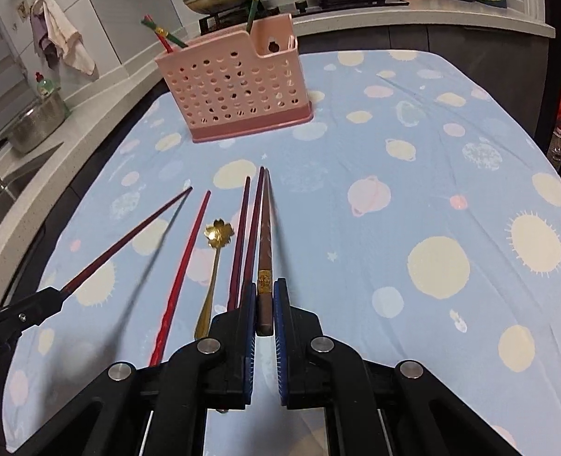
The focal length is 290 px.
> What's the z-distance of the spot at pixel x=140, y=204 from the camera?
It's 34 centimetres away.
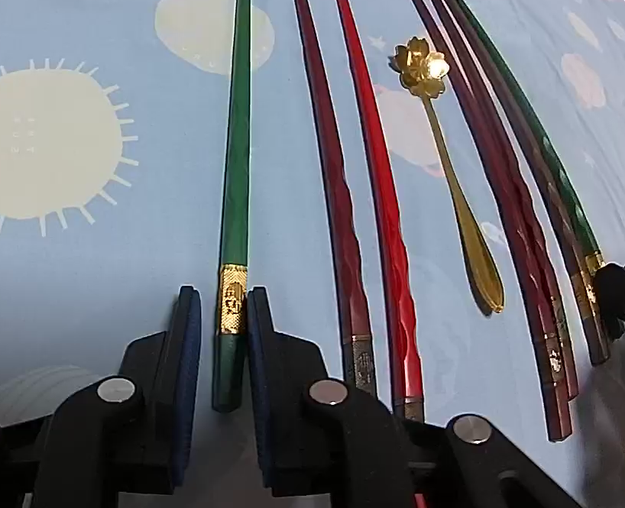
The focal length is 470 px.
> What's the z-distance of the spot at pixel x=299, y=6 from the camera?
It's 19 centimetres away.
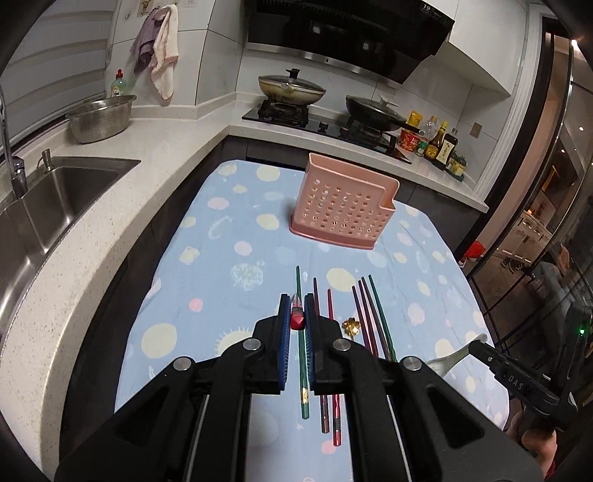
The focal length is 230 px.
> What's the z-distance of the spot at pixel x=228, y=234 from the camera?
It's 39 centimetres away.
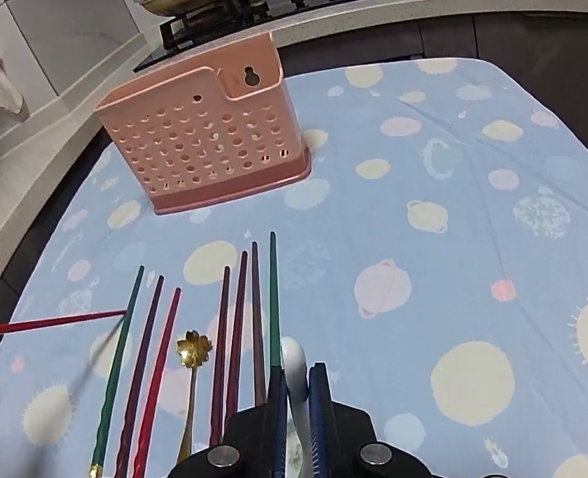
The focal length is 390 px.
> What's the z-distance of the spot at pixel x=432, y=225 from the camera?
It's 30 centimetres away.
